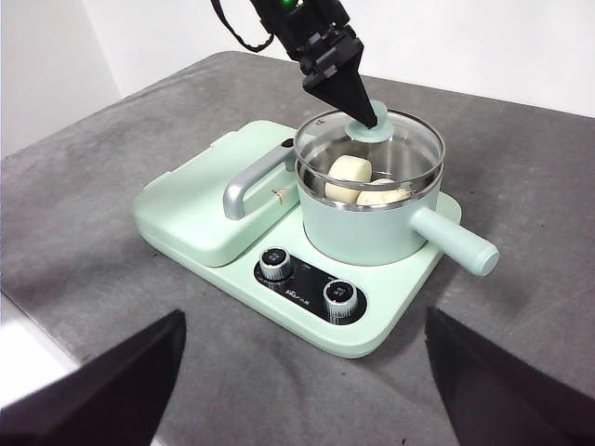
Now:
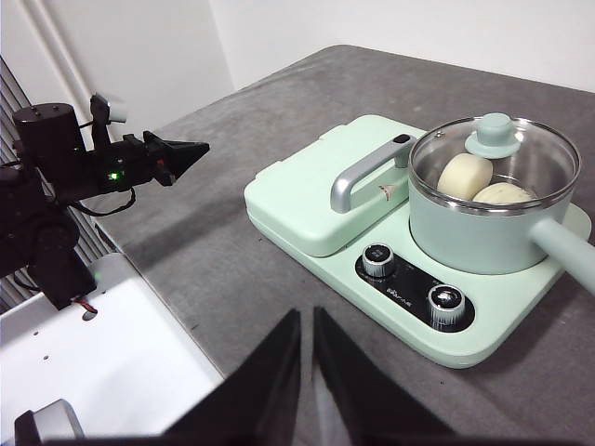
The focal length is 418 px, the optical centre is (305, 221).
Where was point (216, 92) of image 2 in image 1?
[100, 101]
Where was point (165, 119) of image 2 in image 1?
[40, 134]
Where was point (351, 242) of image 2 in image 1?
[248, 249]
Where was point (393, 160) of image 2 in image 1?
[283, 164]
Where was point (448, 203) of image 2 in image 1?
[335, 203]
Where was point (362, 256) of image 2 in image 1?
[259, 262]
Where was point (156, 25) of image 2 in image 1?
[24, 32]
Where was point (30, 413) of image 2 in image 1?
out of view
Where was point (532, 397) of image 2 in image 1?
[424, 374]
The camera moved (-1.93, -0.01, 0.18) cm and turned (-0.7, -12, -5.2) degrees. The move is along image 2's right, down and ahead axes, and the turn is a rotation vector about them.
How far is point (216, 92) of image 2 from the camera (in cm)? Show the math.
In image 1: (100, 101)
Lens distortion: small
Corrected for the turn = (100, 101) rotated by (0.7, 12, 5.2) degrees = (210, 91)
Disparity in x = 210 − 216 = -6 px, too small to triangulate
Estimated depth ≈ 169.9 cm
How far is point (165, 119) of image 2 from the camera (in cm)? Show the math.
In image 1: (40, 134)
Lens distortion: small
Corrected for the turn = (40, 134) rotated by (0.7, 12, 5.2) degrees = (157, 120)
Disparity in x = 157 − 165 = -8 px, too small to triangulate
Estimated depth ≈ 162.9 cm
